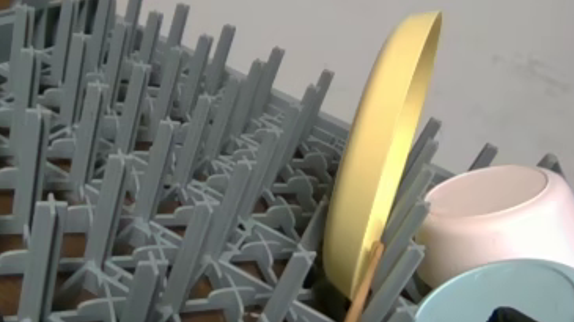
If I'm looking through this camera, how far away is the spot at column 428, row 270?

It's about 35.4 centimeters away.

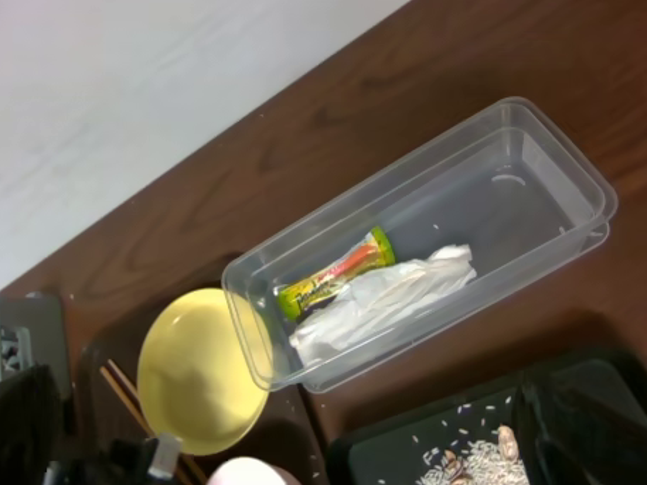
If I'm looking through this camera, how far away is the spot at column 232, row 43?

It's about 54.0 centimeters away.

